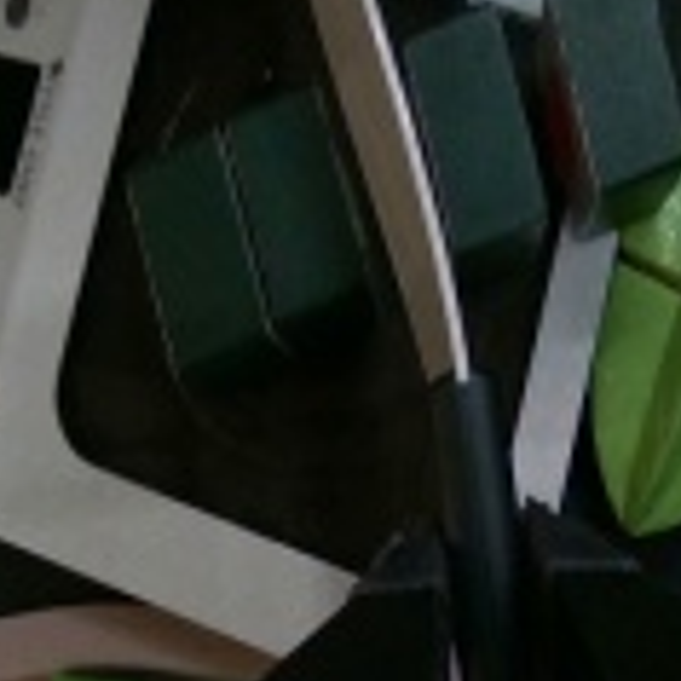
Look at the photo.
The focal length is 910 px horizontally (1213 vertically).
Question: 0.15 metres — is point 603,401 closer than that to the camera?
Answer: no

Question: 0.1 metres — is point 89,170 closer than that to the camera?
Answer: no

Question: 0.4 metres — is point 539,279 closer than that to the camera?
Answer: yes

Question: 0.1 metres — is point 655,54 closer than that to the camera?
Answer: no

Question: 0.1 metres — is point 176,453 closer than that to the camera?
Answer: no

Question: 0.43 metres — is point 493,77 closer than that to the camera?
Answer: yes

